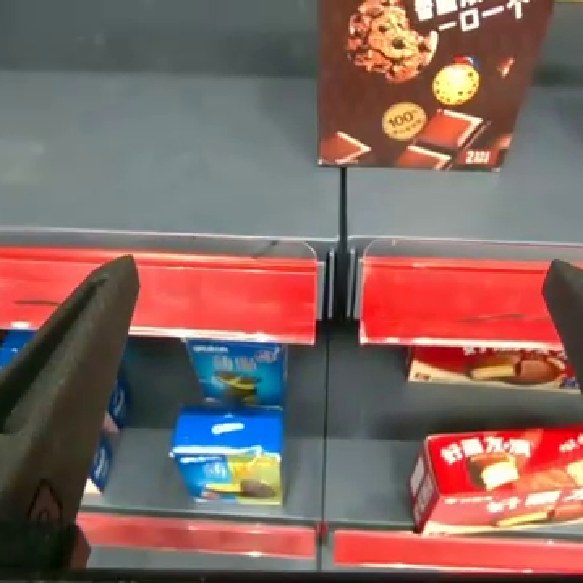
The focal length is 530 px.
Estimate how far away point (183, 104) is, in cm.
31.2
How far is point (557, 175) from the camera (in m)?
0.260
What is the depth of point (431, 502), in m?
0.499
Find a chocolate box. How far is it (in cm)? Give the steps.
Position in the image: (426, 59)
Endpoints: (319, 85), (528, 85)
Size in pixels = 528 - 319 = 209 px
Physical size ≈ 9.1 cm
Distance = focal length · physical size / size in pixels = 530 · 9.1 / 209 = 23.1 cm
